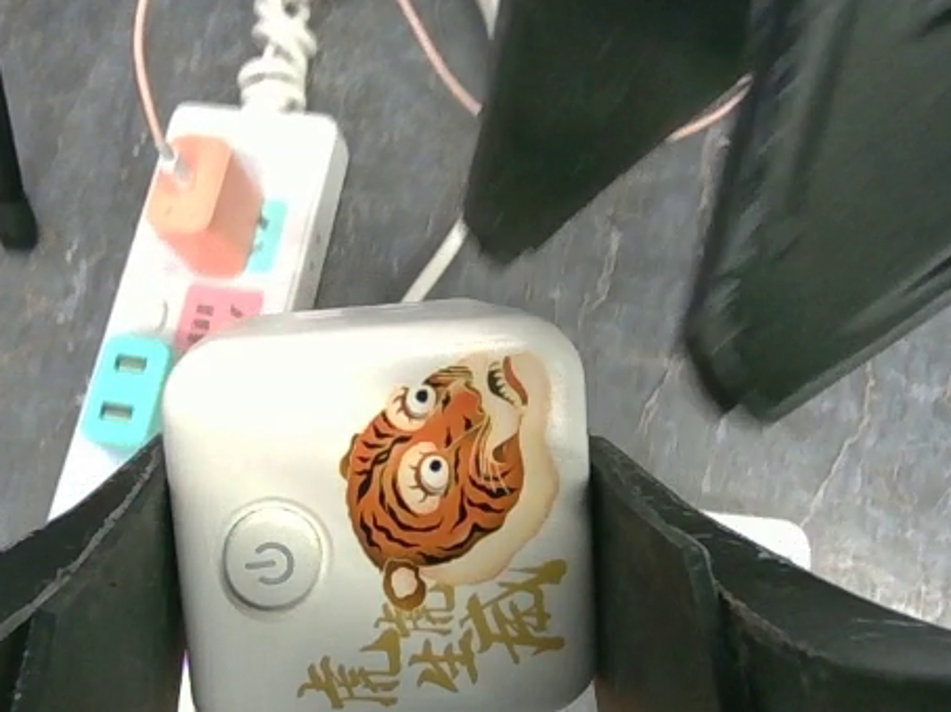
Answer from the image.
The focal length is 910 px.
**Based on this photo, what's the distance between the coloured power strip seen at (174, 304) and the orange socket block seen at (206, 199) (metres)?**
0.056

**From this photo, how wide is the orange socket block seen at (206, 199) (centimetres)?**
4.6

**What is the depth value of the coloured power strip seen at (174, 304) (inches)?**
14.8

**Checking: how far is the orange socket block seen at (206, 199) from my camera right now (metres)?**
0.341

